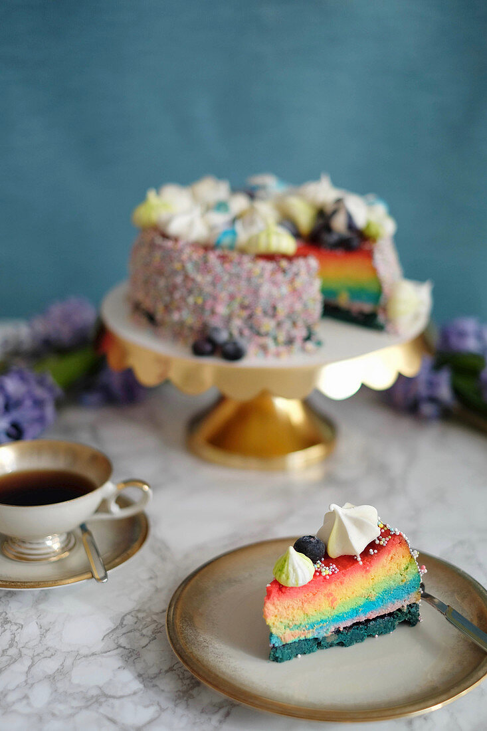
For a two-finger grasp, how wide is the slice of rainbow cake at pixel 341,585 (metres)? 0.073
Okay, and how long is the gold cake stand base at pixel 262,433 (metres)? 0.119
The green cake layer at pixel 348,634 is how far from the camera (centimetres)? 67.4
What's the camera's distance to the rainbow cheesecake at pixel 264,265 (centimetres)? 83.3
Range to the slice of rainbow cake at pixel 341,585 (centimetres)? 67.0
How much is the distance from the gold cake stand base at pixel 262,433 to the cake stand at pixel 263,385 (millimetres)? 96
